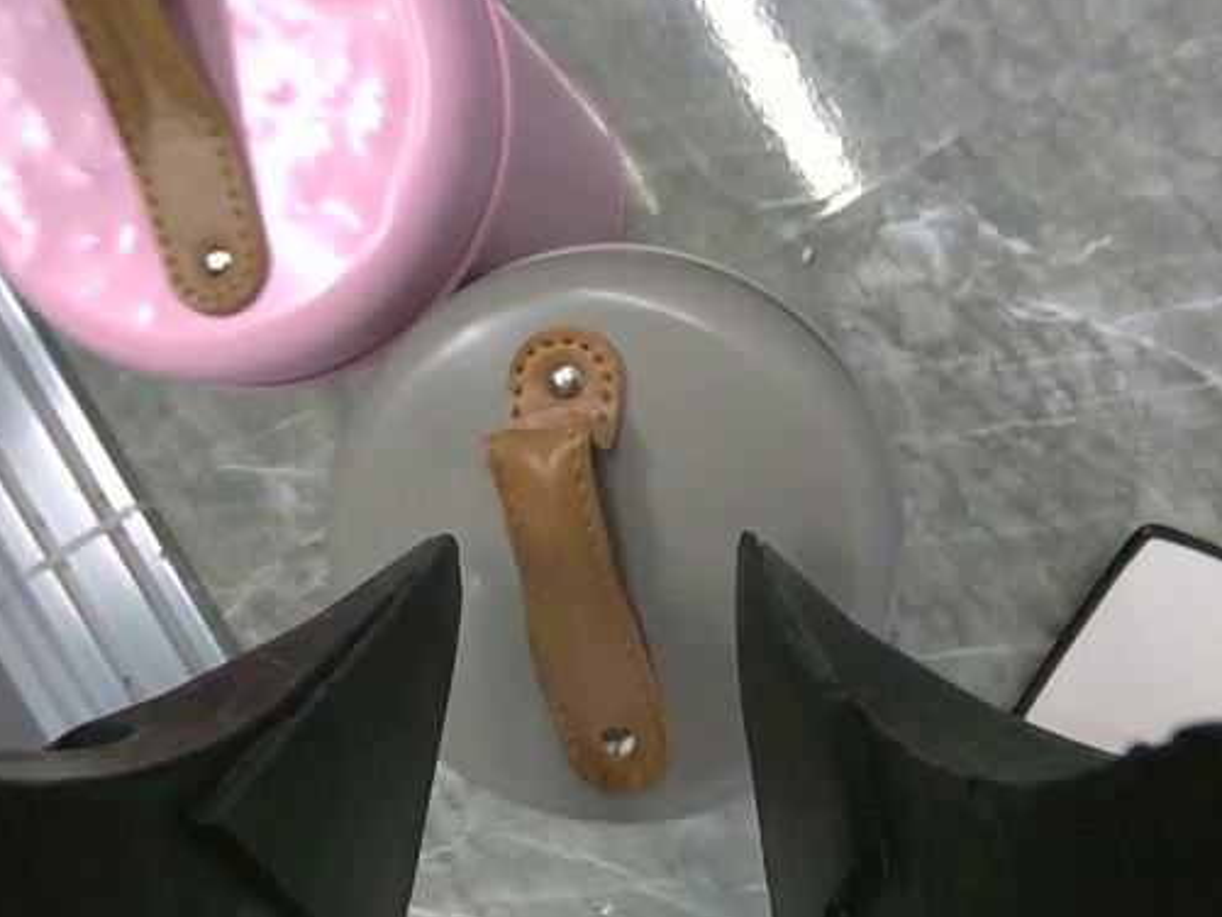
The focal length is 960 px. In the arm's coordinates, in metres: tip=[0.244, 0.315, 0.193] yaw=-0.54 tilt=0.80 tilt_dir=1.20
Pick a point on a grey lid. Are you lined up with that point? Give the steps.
Grey lid: pixel (750, 435)
Going straight down, the gripper lands at: (601, 553)
Error right in the image ~ 0.023 m
Error up in the image ~ 0.018 m
Image right, in the arm's axes = (cos(yaw), sin(yaw)) = (cos(-0.54), sin(-0.54)) = (0.858, -0.514)
Image up, in the arm's axes = (-sin(yaw), cos(yaw)) = (0.514, 0.858)
Move = error right * image right + error up * image up = 0.023 * (0.858, -0.514) + 0.018 * (0.514, 0.858) = (0.029, 0.004) m
Goal = tip + move = (0.244, 0.315) + (0.029, 0.004) = (0.273, 0.319) m
Distance to move = sqrt(0.029**2 + 0.004**2) = 0.029 m
Lined up (within 0.02 m)? 0.029 >= 0.02, so no
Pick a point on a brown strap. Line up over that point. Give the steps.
Brown strap: pixel (567, 374)
Going straight down, the gripper lands at: (601, 553)
Error right in the image ~ -0.007 m
Error up in the image ~ 0.029 m
Image right, in the arm's axes = (cos(yaw), sin(yaw)) = (cos(-0.54), sin(-0.54)) = (0.858, -0.514)
Image up, in the arm's axes = (-sin(yaw), cos(yaw)) = (0.514, 0.858)
Move = error right * image right + error up * image up = -0.007 * (0.858, -0.514) + 0.029 * (0.514, 0.858) = (0.009, 0.028) m
Goal = tip + move = (0.244, 0.315) + (0.009, 0.028) = (0.253, 0.343) m
Distance to move = sqrt(0.009**2 + 0.028**2) = 0.029 m
Lined up already (within 0.02 m)? 0.029 >= 0.02, so no
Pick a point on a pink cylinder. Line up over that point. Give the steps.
Pink cylinder: pixel (420, 149)
Going straight down, the gripper lands at: (601, 553)
Error right in the image ~ -0.034 m
Error up in the image ~ 0.067 m
Image right, in the arm's axes = (cos(yaw), sin(yaw)) = (cos(-0.54), sin(-0.54)) = (0.858, -0.514)
Image up, in the arm's axes = (-sin(yaw), cos(yaw)) = (0.514, 0.858)
Move = error right * image right + error up * image up = -0.034 * (0.858, -0.514) + 0.067 * (0.514, 0.858) = (0.005, 0.075) m
Goal = tip + move = (0.244, 0.315) + (0.005, 0.075) = (0.249, 0.390) m
Distance to move = sqrt(0.005**2 + 0.075**2) = 0.075 m
Lined up already (within 0.02 m)? 0.075 >= 0.02, so no
